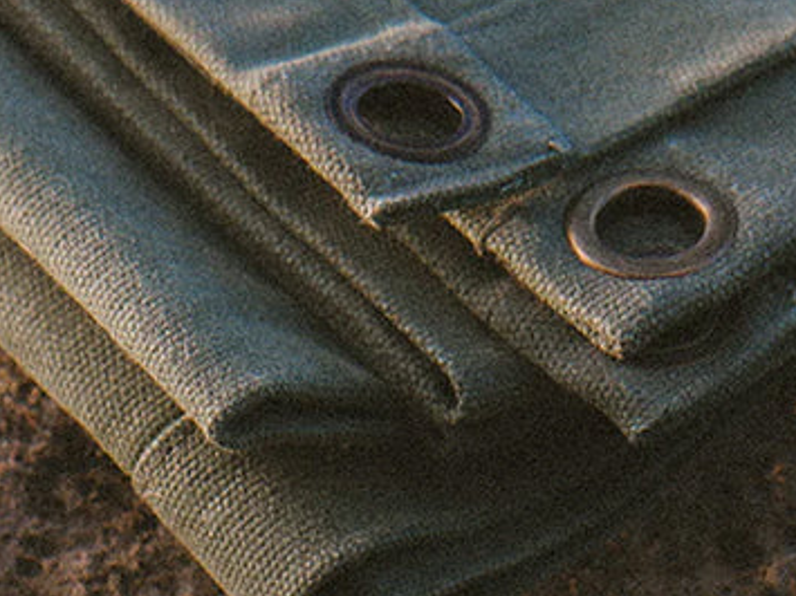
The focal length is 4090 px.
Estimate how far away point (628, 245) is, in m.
0.554
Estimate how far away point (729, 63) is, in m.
0.576
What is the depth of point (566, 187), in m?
0.558
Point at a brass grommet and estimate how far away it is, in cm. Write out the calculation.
Position in the image: (411, 110)
Edges: (332, 95), (489, 131)
Apparent span = √((489 − 332)² + (131 − 95)²) = 161 px
True span ≈ 2.2 cm
Depth = focal length × true span ÷ apparent span = 4090 × 2.2 ÷ 161 = 55.9 cm
